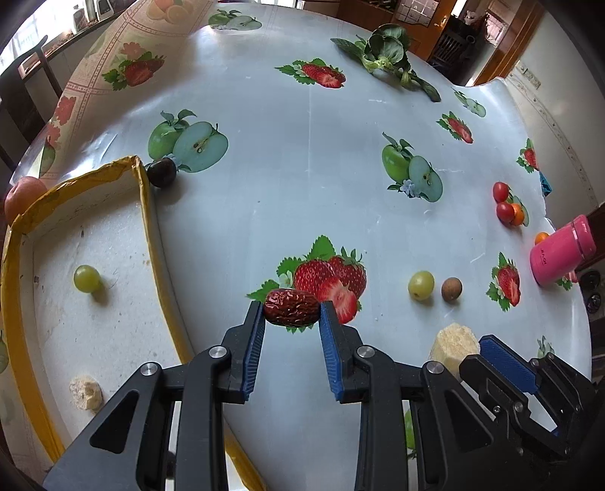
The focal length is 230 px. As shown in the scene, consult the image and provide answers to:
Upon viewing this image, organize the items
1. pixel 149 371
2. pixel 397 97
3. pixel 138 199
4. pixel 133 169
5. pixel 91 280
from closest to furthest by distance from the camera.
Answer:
pixel 149 371 < pixel 91 280 < pixel 133 169 < pixel 138 199 < pixel 397 97

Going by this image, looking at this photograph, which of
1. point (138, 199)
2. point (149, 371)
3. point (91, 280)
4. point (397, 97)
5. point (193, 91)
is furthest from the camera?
point (397, 97)

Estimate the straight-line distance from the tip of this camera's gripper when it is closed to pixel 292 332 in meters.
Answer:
0.044

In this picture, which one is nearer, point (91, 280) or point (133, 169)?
point (91, 280)

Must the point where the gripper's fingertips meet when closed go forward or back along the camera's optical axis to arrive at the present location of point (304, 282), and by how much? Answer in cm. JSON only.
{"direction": "forward", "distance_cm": 5.0}

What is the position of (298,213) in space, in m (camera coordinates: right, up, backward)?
(0.007, 0.030, -0.200)

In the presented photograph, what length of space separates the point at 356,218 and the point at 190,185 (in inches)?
6.11

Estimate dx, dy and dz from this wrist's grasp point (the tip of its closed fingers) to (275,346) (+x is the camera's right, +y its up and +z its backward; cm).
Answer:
(-1.0, -3.7, -2.9)

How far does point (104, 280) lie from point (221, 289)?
0.109 metres

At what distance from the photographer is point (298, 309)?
0.109 m

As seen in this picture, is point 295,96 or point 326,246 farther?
point 295,96

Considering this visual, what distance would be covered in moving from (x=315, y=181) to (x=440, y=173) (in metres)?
0.175

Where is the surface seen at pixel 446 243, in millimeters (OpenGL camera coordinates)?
(169, 6, -212)

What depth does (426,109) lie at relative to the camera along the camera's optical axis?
0.913 feet

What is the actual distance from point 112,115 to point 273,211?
0.836 ft

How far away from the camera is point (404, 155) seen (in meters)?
0.235

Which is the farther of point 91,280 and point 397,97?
point 397,97

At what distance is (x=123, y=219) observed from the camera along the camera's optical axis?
6.79 inches

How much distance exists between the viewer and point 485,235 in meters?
0.224

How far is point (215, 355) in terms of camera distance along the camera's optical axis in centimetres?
7.3

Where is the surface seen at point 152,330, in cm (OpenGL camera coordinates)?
(-10.4, -6.2, -14.6)

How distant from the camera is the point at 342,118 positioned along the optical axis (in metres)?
0.230

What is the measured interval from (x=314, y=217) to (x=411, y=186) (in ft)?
0.408

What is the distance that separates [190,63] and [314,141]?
0.684 feet

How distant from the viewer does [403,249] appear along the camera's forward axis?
20.3cm

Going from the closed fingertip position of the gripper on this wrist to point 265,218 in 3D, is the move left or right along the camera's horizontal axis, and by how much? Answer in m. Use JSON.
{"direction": "left", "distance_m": 0.021}

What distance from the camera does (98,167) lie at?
185 millimetres
